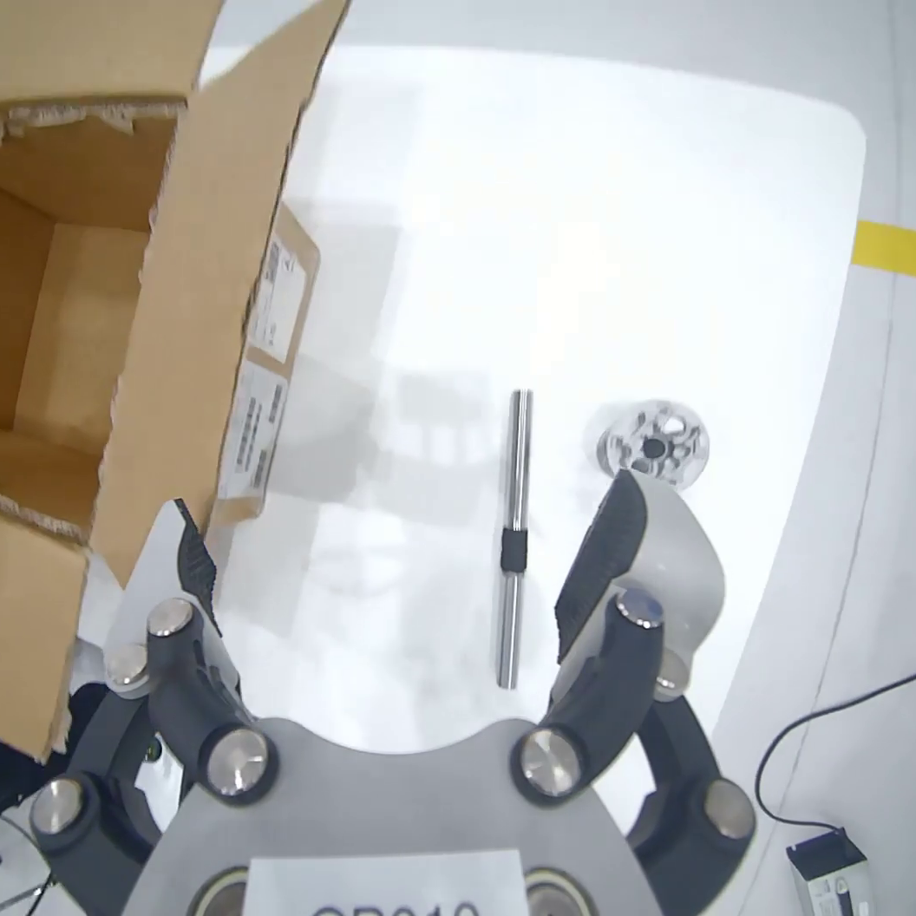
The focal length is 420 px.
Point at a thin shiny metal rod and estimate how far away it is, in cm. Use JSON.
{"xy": [513, 561], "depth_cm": 31.1}
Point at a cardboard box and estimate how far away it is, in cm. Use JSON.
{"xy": [73, 218], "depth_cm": 37.5}
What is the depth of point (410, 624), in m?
0.339
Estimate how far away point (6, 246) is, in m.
0.347
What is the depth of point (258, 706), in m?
0.365
